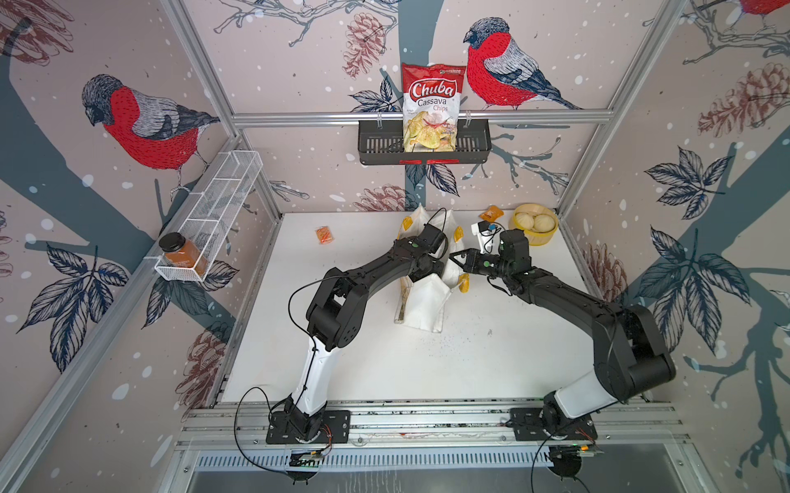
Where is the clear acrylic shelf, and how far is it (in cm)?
(230, 175), 91.0 cm
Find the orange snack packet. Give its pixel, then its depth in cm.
(324, 235), 113.7 cm
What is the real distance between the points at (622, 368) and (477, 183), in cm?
85.7
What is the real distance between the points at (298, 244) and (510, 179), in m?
0.865
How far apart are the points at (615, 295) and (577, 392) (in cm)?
53.4
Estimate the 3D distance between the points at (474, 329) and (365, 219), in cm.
63.7
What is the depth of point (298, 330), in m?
0.555
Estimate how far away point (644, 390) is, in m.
0.448
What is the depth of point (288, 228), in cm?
119.9
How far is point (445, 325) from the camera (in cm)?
91.7
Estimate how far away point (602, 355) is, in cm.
47.0
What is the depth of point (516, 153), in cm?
110.8
